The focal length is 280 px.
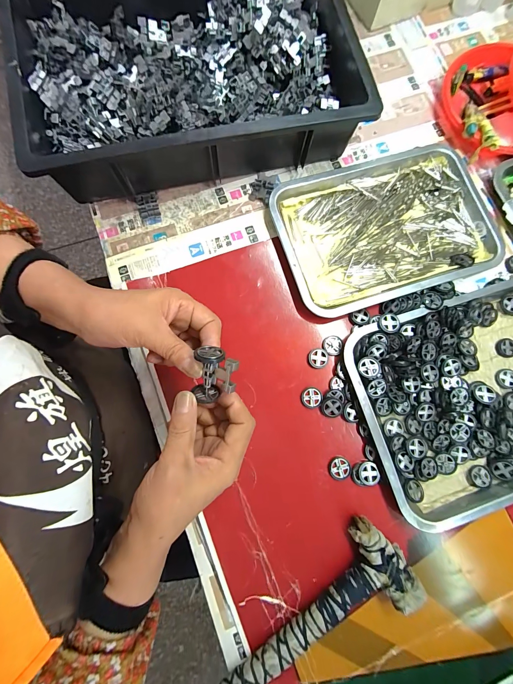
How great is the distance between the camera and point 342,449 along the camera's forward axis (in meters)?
0.369

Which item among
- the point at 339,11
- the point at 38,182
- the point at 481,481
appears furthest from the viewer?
the point at 38,182

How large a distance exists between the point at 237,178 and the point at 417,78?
1.235ft

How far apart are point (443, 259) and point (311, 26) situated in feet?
1.290

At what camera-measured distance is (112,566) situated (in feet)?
0.747

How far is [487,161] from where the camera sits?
1.517 ft

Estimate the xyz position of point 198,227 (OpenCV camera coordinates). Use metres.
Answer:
(-0.087, -0.171, 0.418)

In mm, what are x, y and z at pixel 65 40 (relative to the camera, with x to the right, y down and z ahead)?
(-275, -434, 406)

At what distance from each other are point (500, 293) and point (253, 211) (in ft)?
1.238

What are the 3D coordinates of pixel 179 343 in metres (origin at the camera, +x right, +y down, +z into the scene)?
(-0.069, 0.001, 0.255)

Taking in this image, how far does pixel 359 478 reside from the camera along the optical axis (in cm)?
35.9

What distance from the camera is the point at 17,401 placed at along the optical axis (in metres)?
0.207

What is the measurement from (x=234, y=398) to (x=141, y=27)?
0.596 metres

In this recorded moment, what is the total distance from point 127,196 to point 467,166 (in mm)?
538

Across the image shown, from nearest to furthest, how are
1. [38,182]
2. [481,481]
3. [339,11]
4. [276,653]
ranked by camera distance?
[276,653] → [481,481] → [339,11] → [38,182]

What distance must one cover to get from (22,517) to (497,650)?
51.8 cm

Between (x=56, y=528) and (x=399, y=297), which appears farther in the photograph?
(x=399, y=297)

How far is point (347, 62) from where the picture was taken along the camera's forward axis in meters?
0.416

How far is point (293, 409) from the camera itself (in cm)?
37.6

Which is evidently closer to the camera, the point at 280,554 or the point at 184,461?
the point at 184,461

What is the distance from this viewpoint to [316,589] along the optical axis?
0.334 m

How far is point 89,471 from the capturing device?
0.784 ft

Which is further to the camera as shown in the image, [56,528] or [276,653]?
[276,653]
